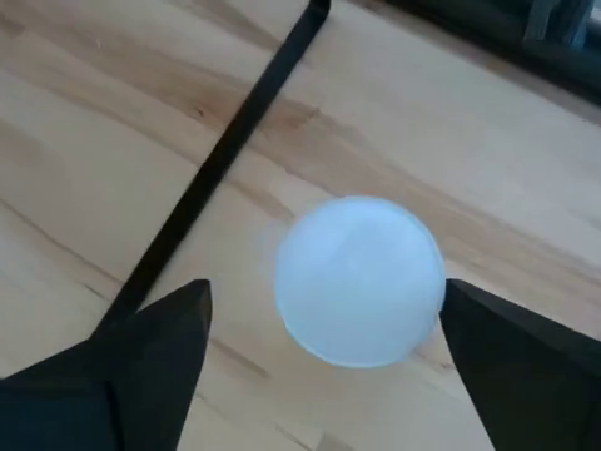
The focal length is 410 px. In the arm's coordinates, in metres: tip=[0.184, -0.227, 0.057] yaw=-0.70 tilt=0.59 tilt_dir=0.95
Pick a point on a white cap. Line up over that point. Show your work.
White cap: pixel (359, 281)
Going straight down, the gripper lands at: (329, 297)
Offset right in the image ≈ 0.008 m
Offset up in the image ≈ 0.004 m
Image right, in the arm's axes = (cos(yaw), sin(yaw)) = (cos(-0.70), sin(-0.70)) = (0.765, -0.644)
Image up, in the arm's axes = (-sin(yaw), cos(yaw)) = (0.644, 0.765)
Move = offset right * image right + offset up * image up = 0.008 * (0.765, -0.644) + 0.004 * (0.644, 0.765) = (0.009, -0.002) m
Goal = tip + move = (0.184, -0.227) + (0.009, -0.002) = (0.193, -0.229) m
Distance to move = sqrt(0.009^2 + (-0.002)^2) = 0.009 m
Lined up to begin with (within 0.02 m)? 0.009 < 0.02, so yes
